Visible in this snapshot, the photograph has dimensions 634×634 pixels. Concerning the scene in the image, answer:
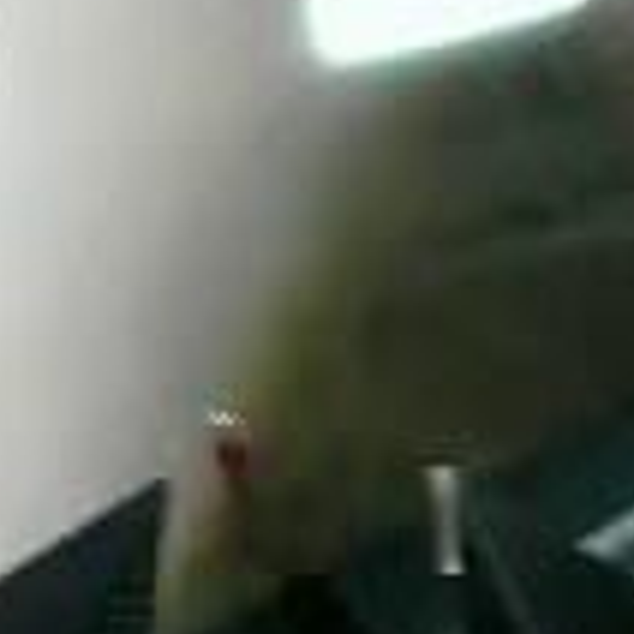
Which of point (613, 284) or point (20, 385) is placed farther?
point (613, 284)

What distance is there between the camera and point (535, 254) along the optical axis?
56.1 cm

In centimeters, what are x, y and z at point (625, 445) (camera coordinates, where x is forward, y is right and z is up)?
(59.1, 12.6, -5.3)

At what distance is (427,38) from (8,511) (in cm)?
24.1

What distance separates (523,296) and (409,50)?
0.10 meters

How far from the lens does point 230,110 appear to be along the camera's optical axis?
18.09 inches

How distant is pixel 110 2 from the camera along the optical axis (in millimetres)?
432

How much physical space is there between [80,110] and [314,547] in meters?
0.16

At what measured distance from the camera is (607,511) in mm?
579

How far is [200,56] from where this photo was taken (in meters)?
0.45

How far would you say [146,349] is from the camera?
0.43 m

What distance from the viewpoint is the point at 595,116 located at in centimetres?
59.7

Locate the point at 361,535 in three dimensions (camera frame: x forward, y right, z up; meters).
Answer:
(0.486, 0.015, -0.074)

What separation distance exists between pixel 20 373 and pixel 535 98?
0.26 m

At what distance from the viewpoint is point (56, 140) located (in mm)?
414

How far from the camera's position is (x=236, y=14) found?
1.528 ft

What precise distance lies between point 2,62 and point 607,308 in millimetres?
287

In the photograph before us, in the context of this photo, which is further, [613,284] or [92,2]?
[613,284]

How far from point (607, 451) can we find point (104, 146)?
262 millimetres

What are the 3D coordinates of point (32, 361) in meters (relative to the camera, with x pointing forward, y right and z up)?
(0.402, -0.080, -0.013)
